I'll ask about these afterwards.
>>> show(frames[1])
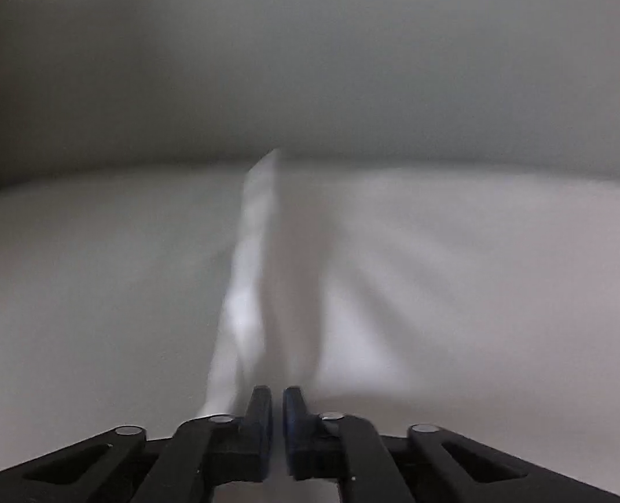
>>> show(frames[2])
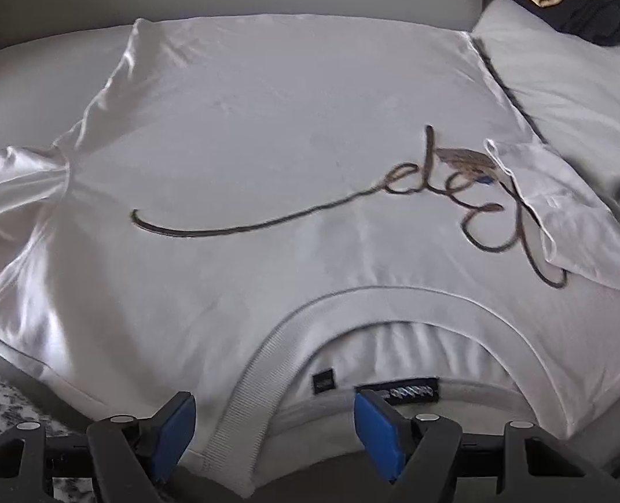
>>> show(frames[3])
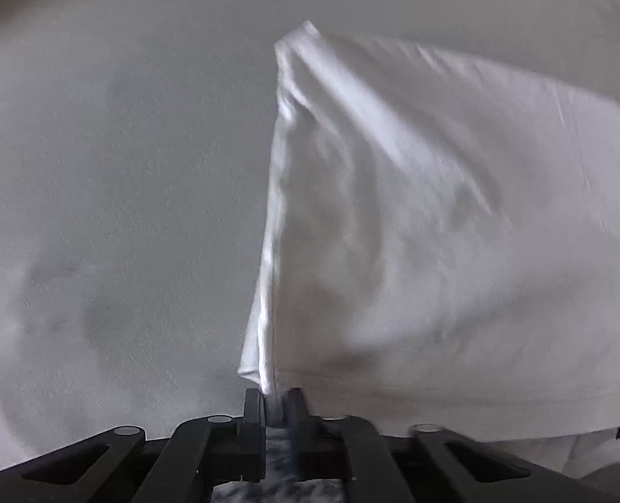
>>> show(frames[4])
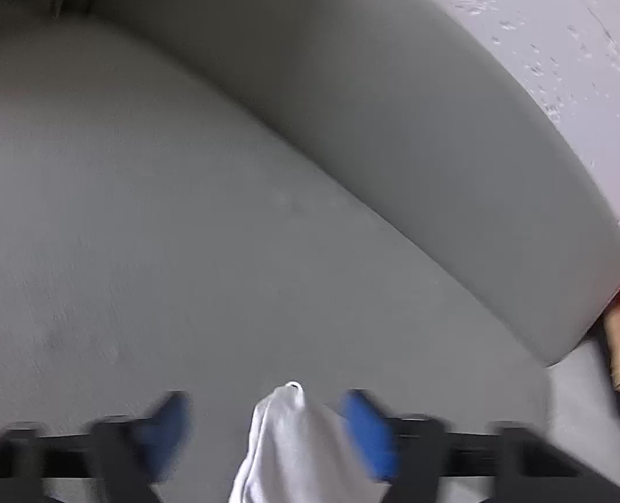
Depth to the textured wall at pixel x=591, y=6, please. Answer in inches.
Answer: 18.7 inches
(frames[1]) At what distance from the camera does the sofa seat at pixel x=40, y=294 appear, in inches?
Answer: 9.1 inches
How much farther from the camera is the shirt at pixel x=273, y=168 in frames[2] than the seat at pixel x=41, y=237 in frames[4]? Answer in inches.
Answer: 3.0 inches
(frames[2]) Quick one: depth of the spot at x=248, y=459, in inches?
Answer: 6.1 inches
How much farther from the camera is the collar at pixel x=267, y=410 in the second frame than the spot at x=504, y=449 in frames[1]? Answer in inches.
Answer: 0.9 inches
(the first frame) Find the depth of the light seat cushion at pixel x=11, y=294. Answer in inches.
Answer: 9.2 inches
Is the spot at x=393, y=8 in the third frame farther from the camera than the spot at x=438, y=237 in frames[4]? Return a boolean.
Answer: False
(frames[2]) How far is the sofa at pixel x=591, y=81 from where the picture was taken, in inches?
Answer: 15.8 inches
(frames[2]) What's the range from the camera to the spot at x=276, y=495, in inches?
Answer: 6.1 inches
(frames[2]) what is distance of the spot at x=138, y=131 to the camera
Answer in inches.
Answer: 12.5 inches
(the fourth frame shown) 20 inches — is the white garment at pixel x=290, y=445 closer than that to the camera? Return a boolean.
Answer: True
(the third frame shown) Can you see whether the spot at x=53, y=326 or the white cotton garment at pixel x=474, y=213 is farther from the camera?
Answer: The white cotton garment at pixel x=474, y=213
